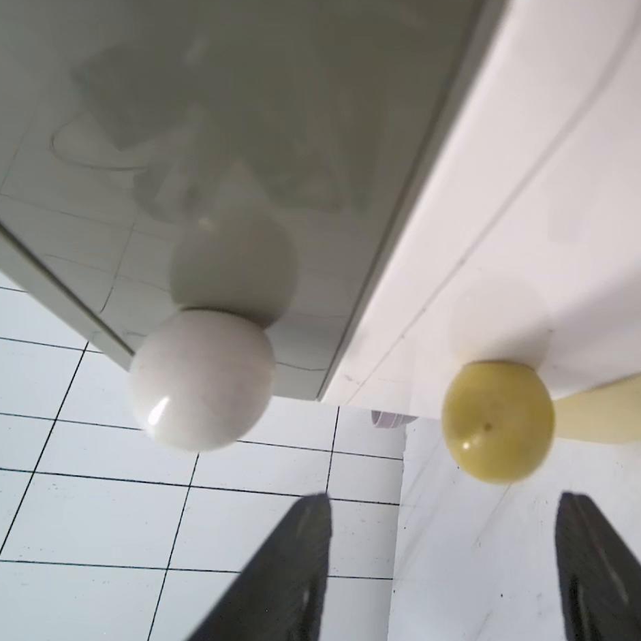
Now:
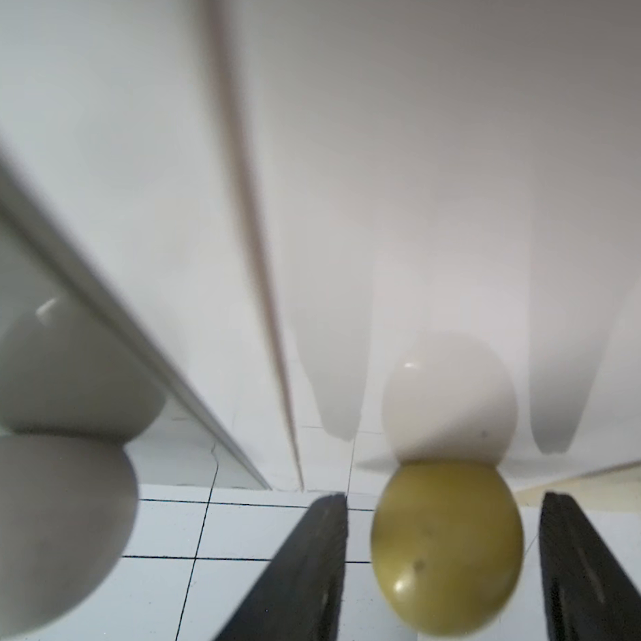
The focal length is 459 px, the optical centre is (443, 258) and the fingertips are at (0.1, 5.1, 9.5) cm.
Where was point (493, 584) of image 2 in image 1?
[535, 447]
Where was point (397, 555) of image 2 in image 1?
[470, 421]
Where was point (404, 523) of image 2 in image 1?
[477, 398]
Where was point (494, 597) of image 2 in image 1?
[535, 456]
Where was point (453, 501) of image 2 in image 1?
[511, 387]
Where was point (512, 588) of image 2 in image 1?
[546, 456]
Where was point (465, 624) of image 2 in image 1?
[515, 472]
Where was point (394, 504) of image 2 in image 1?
[468, 385]
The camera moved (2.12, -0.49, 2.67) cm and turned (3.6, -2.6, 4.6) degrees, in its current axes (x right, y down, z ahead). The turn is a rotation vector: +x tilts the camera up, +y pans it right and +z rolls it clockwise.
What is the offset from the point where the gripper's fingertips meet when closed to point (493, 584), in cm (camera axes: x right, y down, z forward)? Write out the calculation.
In image 1: (535, 447)
Lens distortion: small
With the camera's turn undone = (535, 447) rotated by (-3.6, 2.6, -4.6) degrees = (577, 475)
Disparity in y = 475 - 584 = -109 px
Pixels from centre = 475 - 258 = 217 px
Depth = (focal length * move down - pixels from centre * move ahead) / disparity = (459 * (-0.49) - 217 * 2.67) / (-109) = (-224.91 - 579.39) / (-109) = -804.3 / (-109) = 7.4 cm
Right of the camera: about 0.8 cm
Down from the camera: about 4.9 cm
Offset = (right, down, depth) - fingertips = (0.8, 4.9, 7.4) - (0.1, 5.1, 9.5) = (0.7, -0.2, -2.1) cm
Would closing now pinch that exact spot? maybe
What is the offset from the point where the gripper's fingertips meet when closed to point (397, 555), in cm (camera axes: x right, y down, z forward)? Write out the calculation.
In image 1: (470, 421)
Lens distortion: small
With the camera's turn undone = (470, 421) rotated by (-3.6, 2.6, -4.6) degrees = (506, 451)
Disparity in x = 506 - 397 = 109 px
Pixels from centre = 506 - 443 = 63 px
Depth = (focal length * move right - pixels from centre * move ahead) / disparity = (459 * 2.12 - 63 * 2.67) / 109 = (973.08 - 168.21) / 109 = 804.87 / 109 = 7.4 cm
Right of the camera: about -0.7 cm
Down from the camera: about 4.5 cm
Offset = (right, down, depth) - fingertips = (-0.7, 4.5, 7.4) - (0.1, 5.1, 9.5) = (-0.8, -0.6, -2.1) cm
Would closing now pinch that exact spot? maybe
